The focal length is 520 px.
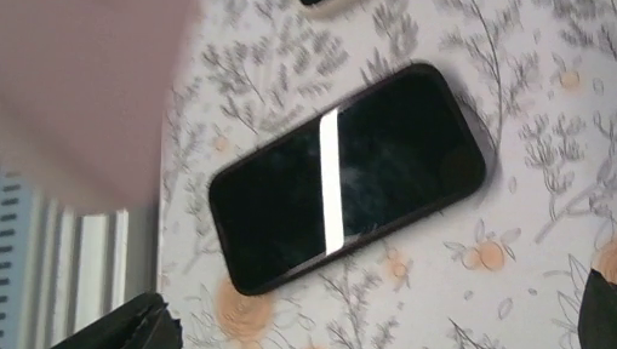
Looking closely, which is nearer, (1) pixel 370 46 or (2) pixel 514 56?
(2) pixel 514 56

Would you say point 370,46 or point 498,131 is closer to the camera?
point 498,131

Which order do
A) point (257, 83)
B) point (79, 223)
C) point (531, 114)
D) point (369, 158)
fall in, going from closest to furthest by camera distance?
point (531, 114)
point (369, 158)
point (257, 83)
point (79, 223)

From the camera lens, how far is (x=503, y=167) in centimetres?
24.4

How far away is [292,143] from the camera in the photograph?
291 millimetres

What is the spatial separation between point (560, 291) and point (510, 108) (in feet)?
0.29

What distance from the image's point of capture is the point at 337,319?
275mm

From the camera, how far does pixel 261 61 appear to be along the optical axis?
0.33 m

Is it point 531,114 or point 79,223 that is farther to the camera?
point 79,223

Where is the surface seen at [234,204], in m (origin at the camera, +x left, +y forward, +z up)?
(0.040, 0.304, -0.016)

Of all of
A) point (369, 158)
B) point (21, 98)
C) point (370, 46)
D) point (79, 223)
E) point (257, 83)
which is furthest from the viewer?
point (79, 223)

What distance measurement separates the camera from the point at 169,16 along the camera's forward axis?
0.12m

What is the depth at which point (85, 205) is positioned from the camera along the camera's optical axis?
0.330 feet

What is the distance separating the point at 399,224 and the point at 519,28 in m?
0.12

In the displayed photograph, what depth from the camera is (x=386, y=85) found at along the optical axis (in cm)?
26.9

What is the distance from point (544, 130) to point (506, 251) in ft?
0.20

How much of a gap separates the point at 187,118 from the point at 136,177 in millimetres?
250

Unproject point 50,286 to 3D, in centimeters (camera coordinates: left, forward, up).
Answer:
(16.7, 37.2, -7.3)

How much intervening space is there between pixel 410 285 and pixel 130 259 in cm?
18.4

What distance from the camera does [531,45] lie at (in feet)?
0.81

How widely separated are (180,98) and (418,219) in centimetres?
18.4

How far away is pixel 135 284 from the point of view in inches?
13.53

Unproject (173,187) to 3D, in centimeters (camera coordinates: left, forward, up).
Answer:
(8.3, 34.1, -0.7)
